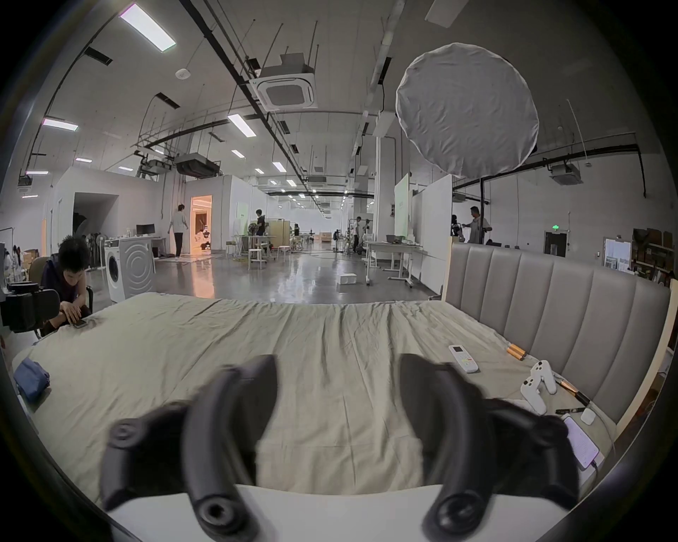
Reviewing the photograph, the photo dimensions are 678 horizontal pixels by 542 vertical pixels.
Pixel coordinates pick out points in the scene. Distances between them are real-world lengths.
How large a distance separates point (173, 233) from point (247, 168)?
145.47 inches

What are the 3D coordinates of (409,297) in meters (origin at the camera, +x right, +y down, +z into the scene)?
(1.006, 0.377, 2.732)

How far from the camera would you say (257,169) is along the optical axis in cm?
684.2

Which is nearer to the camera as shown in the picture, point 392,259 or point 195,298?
point 195,298

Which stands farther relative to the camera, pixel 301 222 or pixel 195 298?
pixel 301 222

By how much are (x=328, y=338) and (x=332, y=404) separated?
30.5cm

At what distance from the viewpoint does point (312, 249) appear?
6878mm

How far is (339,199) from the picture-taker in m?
7.102

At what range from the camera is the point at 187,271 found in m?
3.853

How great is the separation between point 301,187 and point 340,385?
25.917 ft

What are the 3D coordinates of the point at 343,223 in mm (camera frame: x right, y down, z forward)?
(140, -1760, 7200)

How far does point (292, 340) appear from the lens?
64.0 centimetres

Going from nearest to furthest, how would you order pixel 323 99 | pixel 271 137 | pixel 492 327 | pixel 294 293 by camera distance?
pixel 492 327 → pixel 294 293 → pixel 323 99 → pixel 271 137

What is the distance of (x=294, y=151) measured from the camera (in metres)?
6.893

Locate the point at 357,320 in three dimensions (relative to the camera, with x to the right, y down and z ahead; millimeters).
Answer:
(76, 208, 826)

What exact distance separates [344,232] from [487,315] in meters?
6.645

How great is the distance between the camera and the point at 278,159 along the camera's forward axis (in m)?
6.637

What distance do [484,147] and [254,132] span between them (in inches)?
200.95

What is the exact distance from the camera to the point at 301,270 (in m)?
4.401

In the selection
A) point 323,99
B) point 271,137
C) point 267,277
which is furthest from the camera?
point 271,137

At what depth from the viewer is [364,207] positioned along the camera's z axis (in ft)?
23.267

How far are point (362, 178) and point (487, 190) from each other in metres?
5.501

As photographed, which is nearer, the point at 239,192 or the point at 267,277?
the point at 267,277
